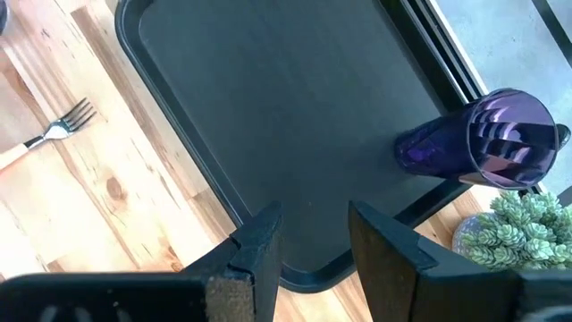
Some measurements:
Input: The gripper should point straight at the bushy green plant at (x=509, y=233). How far must it move in each in-plane direction? A rough figure will do.
Output: right: 9 inches / down: 5 inches
Input: how far till the fingertips are even with the purple cup at (x=479, y=142)
A rough figure will do.
Output: 9 inches
Input: If you want to line up with the purple cup at (x=479, y=142), is it a left or a right move?
Output: right
Input: Depth reading at the bushy green plant at (x=509, y=233)? A rough figure will do.
Output: 12 inches
